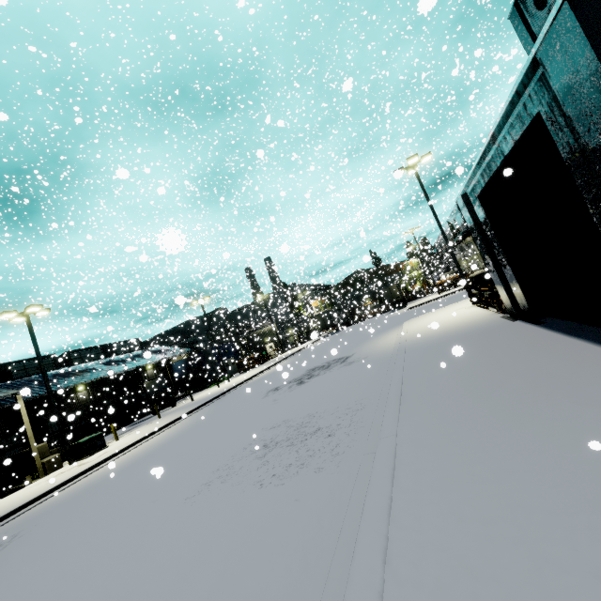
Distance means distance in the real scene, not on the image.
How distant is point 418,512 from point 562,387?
3.37m

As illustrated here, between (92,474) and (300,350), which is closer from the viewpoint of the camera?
(92,474)

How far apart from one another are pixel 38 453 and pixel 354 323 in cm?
4851

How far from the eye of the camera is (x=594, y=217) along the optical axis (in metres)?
4.92

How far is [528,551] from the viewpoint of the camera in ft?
8.20

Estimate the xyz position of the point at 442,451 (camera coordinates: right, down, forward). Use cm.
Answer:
(208, 220, 439)

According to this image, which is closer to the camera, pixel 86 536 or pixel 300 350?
pixel 86 536

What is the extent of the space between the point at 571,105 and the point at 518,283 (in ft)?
21.9

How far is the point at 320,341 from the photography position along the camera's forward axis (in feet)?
153

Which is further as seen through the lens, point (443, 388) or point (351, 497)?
point (443, 388)

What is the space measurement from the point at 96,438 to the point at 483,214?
23961 mm

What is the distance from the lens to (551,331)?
7859mm

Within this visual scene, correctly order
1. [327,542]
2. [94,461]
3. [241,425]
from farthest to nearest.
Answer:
[94,461]
[241,425]
[327,542]

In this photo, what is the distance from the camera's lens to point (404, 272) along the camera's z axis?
6144 centimetres

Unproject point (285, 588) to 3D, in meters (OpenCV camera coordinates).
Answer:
(-0.18, 3.28, 3.42)

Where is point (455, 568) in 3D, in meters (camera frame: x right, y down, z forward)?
(1.34, 2.32, 2.60)

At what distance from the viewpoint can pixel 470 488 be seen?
11.3ft

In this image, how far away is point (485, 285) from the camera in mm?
15227

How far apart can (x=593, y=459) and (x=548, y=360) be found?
3558mm

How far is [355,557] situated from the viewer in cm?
309

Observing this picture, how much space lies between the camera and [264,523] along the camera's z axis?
4840 mm

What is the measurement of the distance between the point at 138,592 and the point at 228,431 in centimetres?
768

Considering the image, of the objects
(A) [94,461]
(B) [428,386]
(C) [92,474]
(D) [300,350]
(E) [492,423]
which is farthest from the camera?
(D) [300,350]
